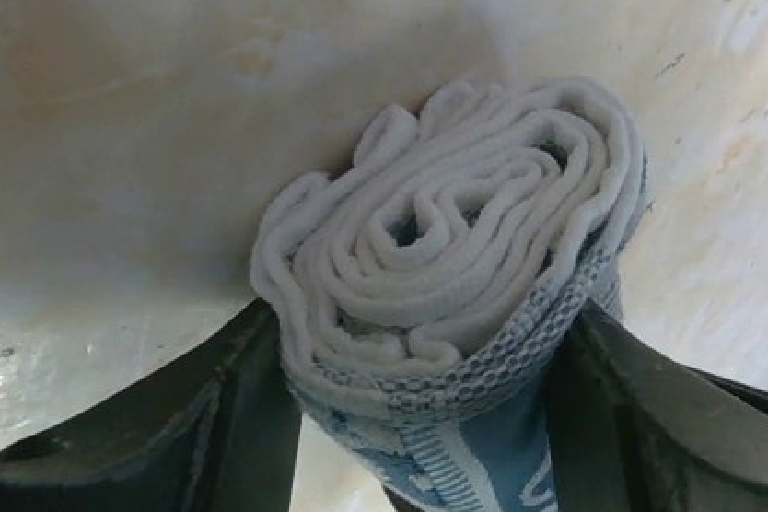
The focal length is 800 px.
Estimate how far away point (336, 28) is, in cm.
12.1
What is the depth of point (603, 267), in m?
0.13
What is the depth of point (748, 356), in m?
0.44
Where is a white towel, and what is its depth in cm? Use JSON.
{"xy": [446, 240], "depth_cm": 12.4}
